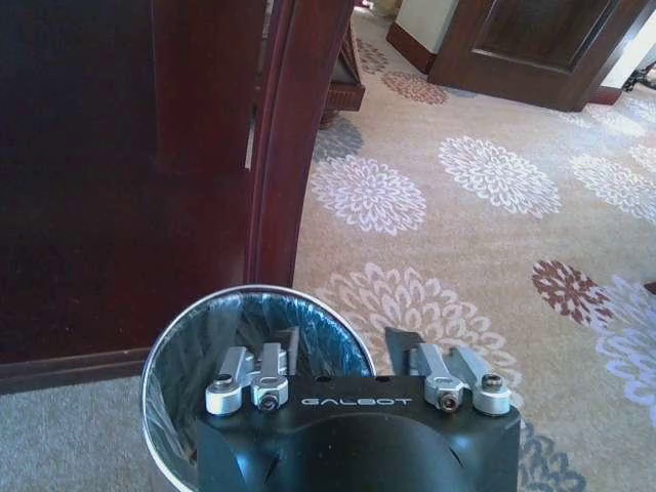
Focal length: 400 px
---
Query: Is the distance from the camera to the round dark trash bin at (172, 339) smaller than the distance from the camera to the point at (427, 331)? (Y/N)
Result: Y
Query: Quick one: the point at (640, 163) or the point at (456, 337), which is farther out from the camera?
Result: the point at (640, 163)
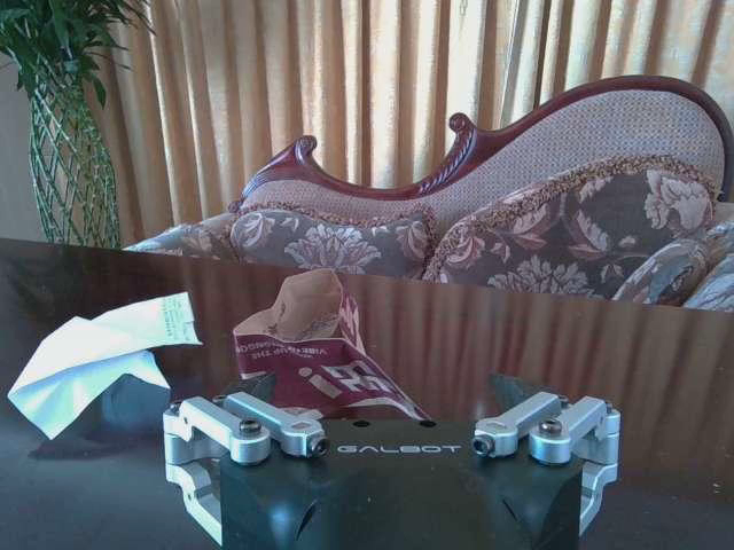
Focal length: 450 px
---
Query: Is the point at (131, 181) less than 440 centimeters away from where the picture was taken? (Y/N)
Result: Y
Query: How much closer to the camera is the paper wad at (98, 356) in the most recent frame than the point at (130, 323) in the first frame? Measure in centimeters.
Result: 31.9 centimeters
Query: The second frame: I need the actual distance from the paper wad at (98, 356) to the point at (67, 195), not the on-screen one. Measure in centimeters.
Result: 201.0 centimeters
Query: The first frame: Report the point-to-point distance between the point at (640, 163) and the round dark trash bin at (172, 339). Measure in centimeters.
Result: 204.3 centimeters
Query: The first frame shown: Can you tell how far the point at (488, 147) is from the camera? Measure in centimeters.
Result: 145.2 centimeters
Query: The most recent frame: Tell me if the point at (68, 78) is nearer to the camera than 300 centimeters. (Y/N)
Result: Y
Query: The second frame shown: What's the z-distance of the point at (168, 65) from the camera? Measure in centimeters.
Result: 230.6 centimeters
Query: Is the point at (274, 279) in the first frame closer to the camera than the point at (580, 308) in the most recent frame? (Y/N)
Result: N
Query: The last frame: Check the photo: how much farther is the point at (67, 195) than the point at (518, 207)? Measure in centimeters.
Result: 60.6 centimeters
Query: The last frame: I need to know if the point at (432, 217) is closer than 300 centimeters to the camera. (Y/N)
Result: Y
